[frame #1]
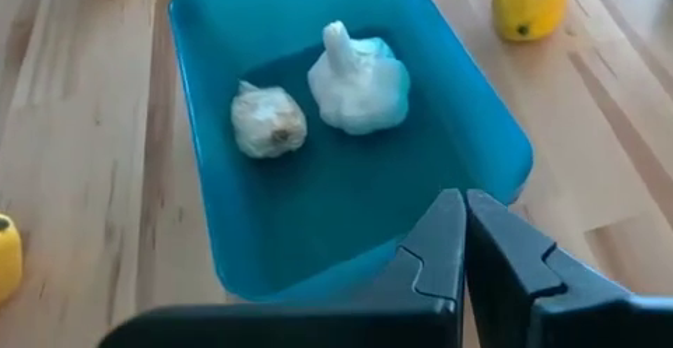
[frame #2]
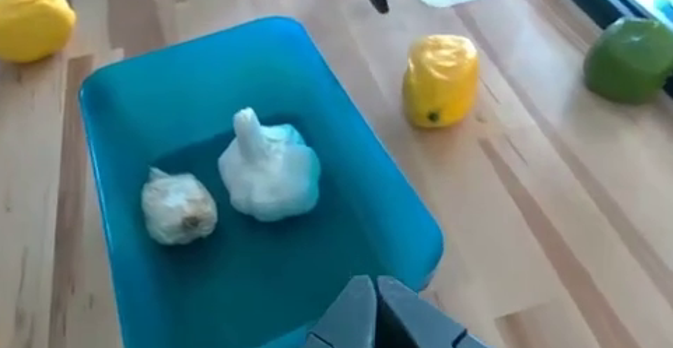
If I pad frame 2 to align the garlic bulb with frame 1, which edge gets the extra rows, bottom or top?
bottom
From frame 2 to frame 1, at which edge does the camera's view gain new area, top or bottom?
bottom
